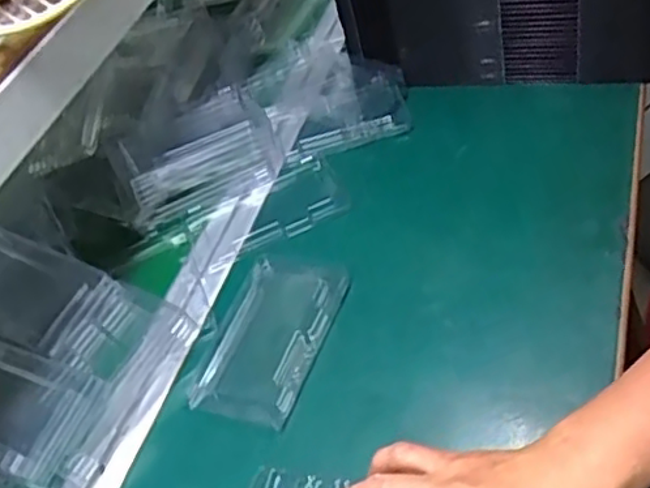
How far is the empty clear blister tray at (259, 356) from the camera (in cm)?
52.9
